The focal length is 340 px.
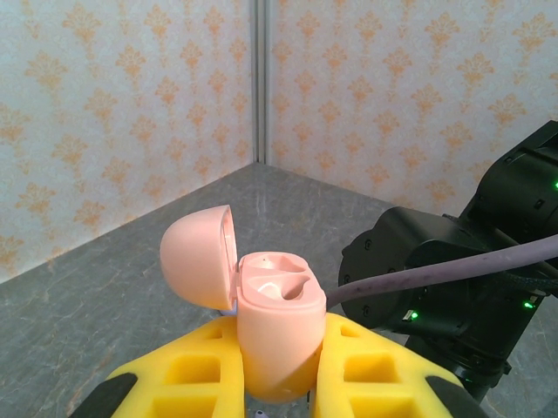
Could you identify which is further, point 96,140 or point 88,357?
point 96,140

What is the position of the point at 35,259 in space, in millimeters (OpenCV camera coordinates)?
(-407, 85, 577)

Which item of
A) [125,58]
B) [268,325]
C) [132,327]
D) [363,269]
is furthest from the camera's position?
[125,58]

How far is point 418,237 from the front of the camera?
0.561 feet

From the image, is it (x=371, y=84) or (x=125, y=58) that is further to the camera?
(x=371, y=84)

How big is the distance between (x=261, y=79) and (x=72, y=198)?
521 mm

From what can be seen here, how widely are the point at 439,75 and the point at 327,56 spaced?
245 mm

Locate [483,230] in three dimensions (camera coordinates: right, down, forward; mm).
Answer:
(134, 13, 218)

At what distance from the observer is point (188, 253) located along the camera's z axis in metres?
0.071

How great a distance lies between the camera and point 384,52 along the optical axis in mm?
690

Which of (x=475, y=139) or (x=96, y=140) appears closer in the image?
(x=96, y=140)

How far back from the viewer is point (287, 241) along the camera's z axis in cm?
62.4

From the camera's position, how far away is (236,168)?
0.932 metres

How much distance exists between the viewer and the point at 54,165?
559 mm

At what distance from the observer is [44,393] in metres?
0.373

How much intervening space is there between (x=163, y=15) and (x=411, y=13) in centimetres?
46.3

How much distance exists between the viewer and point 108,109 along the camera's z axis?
603 mm

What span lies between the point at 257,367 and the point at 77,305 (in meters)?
0.510

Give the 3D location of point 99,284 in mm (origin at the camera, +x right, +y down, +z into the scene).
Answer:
(-268, 114, 522)

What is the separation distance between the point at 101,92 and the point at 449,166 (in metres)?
0.679

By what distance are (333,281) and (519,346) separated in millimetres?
251

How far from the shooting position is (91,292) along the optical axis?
1.662 ft

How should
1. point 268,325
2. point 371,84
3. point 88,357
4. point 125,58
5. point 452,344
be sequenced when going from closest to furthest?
1. point 268,325
2. point 452,344
3. point 88,357
4. point 125,58
5. point 371,84
